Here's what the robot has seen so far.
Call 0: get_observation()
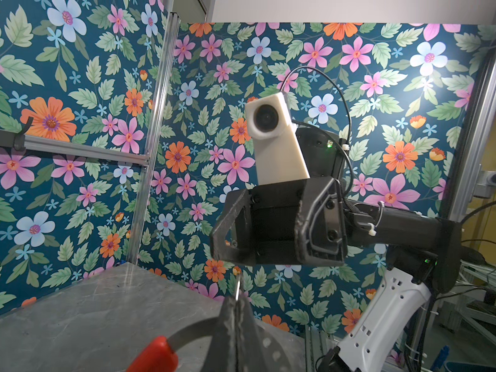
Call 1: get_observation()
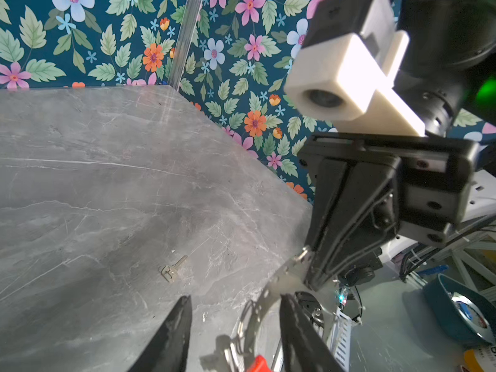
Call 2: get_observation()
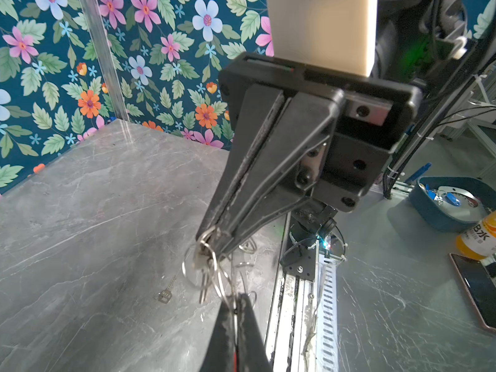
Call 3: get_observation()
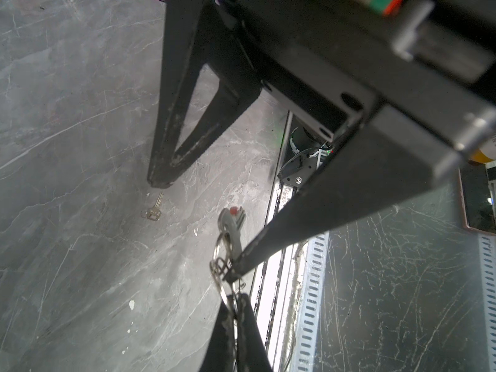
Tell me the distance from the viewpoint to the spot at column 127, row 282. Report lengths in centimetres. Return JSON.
{"value_cm": 33.9}
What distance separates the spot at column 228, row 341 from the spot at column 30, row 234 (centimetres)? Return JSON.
{"value_cm": 44.7}
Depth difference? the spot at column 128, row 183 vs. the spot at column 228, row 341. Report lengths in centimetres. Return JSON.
{"value_cm": 31.5}
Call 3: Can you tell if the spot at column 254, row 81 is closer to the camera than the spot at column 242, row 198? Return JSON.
{"value": true}
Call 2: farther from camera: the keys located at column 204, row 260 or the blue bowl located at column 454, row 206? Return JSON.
{"value": "blue bowl"}
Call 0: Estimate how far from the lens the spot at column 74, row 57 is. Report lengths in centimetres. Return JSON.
{"value_cm": 52.0}
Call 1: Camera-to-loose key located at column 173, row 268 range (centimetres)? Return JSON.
{"value_cm": 33.7}
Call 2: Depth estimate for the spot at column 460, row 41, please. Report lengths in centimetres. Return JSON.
{"value_cm": 17.2}
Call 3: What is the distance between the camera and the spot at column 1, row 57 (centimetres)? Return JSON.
{"value_cm": 40.6}
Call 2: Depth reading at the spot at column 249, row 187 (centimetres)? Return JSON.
{"value_cm": 9.1}
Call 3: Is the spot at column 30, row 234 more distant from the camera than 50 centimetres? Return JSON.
{"value": false}
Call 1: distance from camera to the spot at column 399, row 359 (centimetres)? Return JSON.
{"value_cm": 44.2}
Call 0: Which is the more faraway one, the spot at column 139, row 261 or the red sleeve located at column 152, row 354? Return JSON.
{"value": "spot at column 139, row 261"}
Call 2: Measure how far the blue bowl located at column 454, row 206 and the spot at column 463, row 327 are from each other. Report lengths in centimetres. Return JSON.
{"value_cm": 32.6}
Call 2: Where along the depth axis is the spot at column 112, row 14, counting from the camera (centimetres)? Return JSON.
{"value_cm": 62.0}
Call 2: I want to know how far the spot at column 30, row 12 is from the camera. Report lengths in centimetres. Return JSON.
{"value_cm": 49.1}
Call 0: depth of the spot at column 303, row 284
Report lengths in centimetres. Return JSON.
{"value_cm": 71.7}
